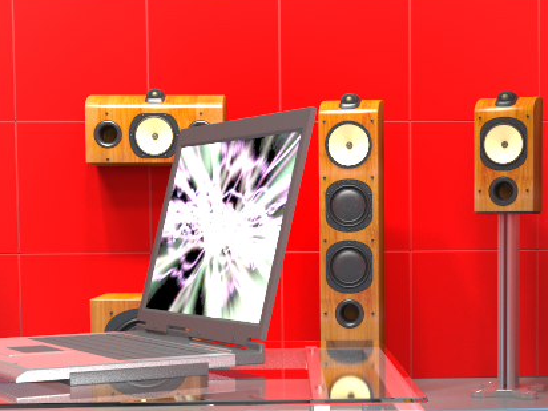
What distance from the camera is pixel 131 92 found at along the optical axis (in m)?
4.58

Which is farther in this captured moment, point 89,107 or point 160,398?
point 89,107

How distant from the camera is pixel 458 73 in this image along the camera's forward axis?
4565 mm

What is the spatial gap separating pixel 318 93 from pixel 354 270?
0.86 meters

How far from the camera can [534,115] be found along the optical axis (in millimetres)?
3990

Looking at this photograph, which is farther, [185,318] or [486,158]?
[486,158]

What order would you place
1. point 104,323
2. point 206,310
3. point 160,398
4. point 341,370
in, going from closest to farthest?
point 160,398
point 341,370
point 206,310
point 104,323

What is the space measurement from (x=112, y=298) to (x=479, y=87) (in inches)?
64.8

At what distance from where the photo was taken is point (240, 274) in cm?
135

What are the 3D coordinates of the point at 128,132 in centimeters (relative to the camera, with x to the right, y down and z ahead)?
(-52, -26, 434)

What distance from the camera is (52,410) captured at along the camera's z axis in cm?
389

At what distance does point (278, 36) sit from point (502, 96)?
0.97 m

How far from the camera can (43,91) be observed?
4.58 meters

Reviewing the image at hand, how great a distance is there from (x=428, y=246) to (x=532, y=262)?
0.41 meters

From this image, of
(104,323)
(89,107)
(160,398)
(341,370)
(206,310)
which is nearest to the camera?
(160,398)

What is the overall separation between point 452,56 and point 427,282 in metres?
0.88

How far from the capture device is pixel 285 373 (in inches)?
48.8

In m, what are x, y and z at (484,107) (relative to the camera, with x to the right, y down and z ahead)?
(0.72, -0.34, 4.05)

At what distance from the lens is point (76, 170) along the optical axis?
4575mm

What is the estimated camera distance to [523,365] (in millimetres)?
4542

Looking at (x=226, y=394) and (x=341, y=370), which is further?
(x=341, y=370)

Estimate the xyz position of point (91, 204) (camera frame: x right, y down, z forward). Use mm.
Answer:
(-694, -1, 4573)

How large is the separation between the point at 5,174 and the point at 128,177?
0.46 m
